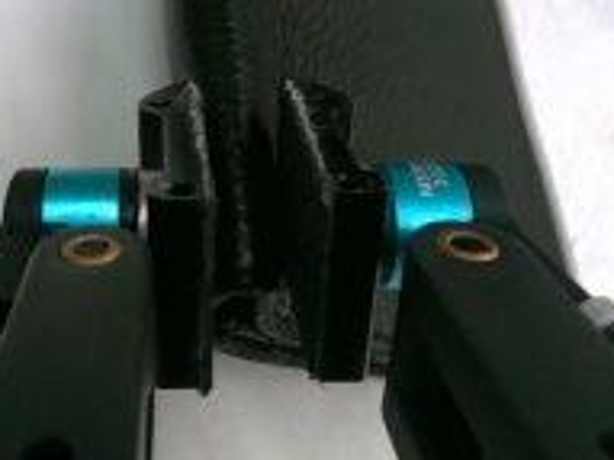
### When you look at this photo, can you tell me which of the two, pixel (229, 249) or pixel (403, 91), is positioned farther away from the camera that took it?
Ranking pixel (229, 249) and pixel (403, 91) by depth, the farther comes out as pixel (403, 91).

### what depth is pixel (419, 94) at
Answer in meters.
Relative to the camera, pixel (419, 94) sits at a depth of 0.151 m.

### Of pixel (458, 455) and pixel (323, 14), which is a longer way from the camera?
Comparing how far pixel (458, 455) and pixel (323, 14) are from the camera, the farther is pixel (323, 14).

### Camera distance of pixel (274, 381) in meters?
The camera is separated from pixel (274, 381) by 0.130 m.

